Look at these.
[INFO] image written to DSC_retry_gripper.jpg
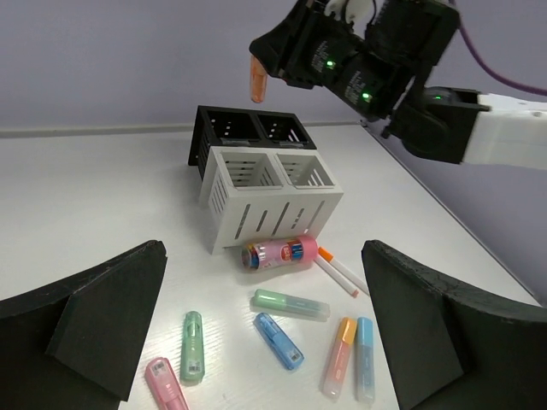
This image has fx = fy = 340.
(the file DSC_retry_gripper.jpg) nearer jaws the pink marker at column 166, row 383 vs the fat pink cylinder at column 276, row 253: The pink marker.
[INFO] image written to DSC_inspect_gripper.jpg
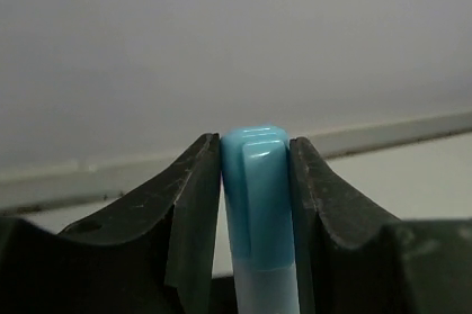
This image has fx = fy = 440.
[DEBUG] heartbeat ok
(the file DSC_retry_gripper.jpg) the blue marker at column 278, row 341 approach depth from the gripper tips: 2.4 inches.
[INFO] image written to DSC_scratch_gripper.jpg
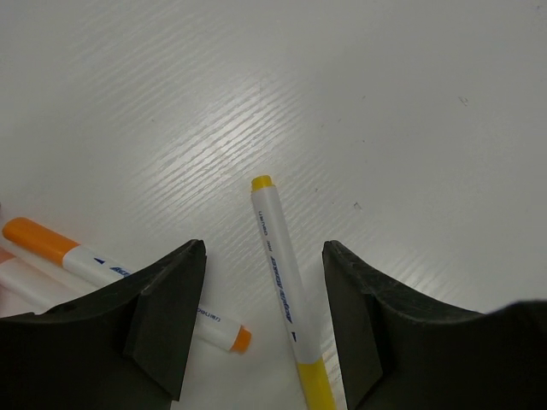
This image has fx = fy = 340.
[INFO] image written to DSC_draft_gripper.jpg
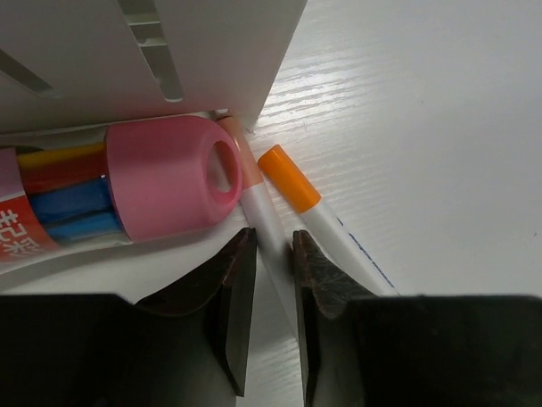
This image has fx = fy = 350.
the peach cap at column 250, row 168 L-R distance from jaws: 0.4 inches left.
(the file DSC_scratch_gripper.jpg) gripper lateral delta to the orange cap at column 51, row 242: 3.8 inches left.
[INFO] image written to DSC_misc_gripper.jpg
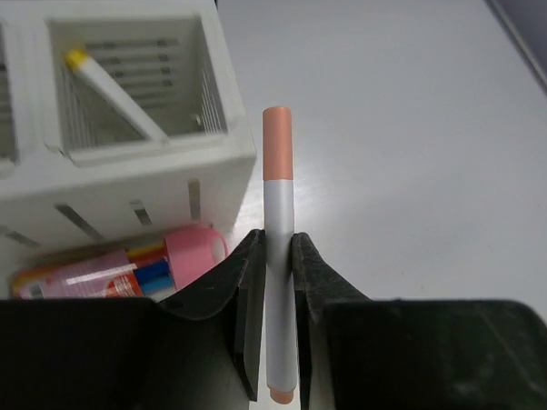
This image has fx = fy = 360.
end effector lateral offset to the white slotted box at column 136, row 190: 2.8 inches left.
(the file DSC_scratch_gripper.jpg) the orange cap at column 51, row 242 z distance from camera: 5.9 inches.
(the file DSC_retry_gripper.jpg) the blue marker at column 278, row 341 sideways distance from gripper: 0.4 inches right.
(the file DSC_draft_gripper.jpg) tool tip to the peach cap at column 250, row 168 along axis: 0.8 inches.
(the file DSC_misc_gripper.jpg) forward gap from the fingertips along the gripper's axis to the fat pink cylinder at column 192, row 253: 1.6 inches.
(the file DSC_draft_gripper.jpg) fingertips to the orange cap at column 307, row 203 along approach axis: 0.5 inches.
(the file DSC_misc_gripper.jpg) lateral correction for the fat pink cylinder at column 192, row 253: 2.4 inches left.
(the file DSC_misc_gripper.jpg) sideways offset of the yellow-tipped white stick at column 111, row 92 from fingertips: 3.7 inches left.
